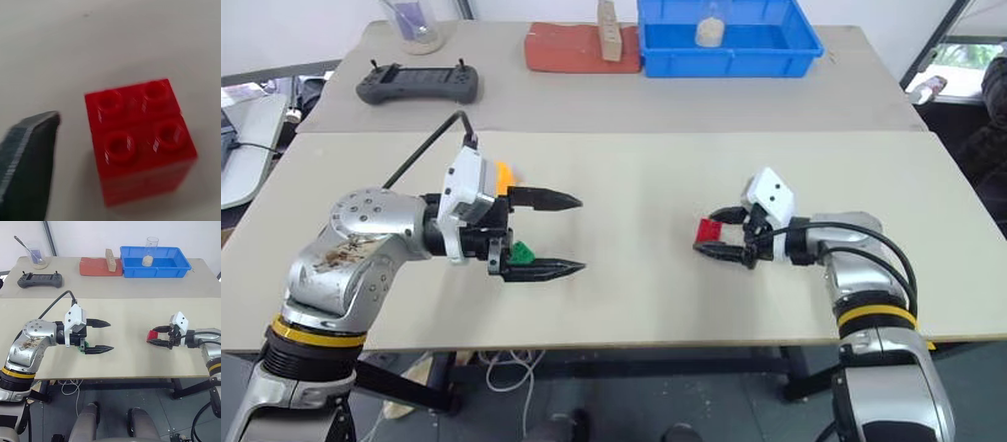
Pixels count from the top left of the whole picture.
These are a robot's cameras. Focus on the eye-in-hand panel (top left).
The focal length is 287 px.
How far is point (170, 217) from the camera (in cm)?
10.6
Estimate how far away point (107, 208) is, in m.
0.107
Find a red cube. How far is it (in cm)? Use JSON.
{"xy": [139, 138], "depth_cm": 9.7}
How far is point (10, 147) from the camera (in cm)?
7.0
